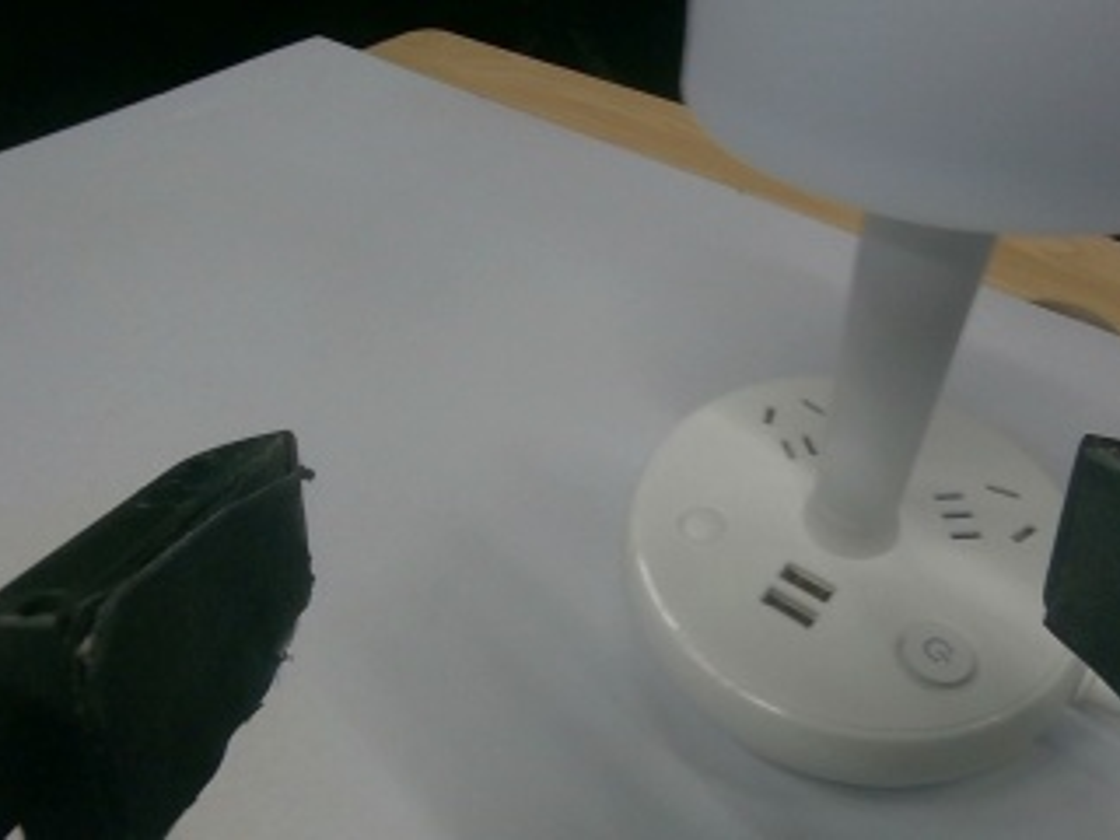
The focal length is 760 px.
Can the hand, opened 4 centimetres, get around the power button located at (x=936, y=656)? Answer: yes
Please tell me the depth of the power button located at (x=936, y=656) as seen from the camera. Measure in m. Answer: roughly 0.170 metres
